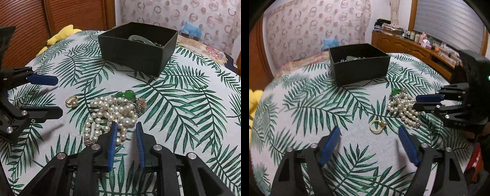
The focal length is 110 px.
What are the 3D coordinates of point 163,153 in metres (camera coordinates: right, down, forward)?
(0.029, 0.038, 0.067)

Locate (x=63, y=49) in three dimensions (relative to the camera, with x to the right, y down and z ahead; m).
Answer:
(-0.184, -0.155, 0.309)

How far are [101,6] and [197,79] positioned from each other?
1.373m

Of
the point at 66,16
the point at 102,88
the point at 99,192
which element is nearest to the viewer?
the point at 99,192

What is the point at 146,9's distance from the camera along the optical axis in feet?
5.064

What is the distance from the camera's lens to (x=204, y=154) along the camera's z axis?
96mm

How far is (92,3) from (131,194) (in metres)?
1.403

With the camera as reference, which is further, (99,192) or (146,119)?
(146,119)

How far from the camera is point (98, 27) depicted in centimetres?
114.8

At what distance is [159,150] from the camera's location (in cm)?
7.0

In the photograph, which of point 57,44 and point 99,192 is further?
point 57,44

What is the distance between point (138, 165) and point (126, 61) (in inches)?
6.58

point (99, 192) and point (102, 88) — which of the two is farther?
point (102, 88)

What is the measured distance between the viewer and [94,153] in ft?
0.229

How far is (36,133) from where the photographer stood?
13.3 centimetres

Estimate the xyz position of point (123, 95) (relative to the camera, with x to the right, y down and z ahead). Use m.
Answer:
(0.004, -0.003, 0.157)

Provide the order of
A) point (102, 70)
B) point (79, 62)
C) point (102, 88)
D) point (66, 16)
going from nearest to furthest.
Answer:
point (102, 88) → point (102, 70) → point (79, 62) → point (66, 16)

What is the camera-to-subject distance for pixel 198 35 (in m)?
1.294

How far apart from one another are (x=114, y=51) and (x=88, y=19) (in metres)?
1.132

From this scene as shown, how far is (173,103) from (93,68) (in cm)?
15.9

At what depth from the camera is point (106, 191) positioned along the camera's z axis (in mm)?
87

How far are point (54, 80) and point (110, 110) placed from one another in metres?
0.126

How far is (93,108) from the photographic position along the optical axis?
6.14 inches
